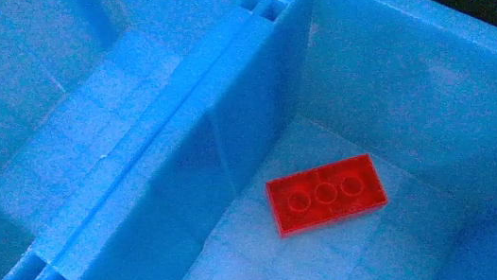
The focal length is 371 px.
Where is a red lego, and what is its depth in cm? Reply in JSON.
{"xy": [326, 193], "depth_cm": 21.6}
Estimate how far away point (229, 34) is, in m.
0.149
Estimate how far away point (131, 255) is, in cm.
14.6
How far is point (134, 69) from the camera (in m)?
0.279
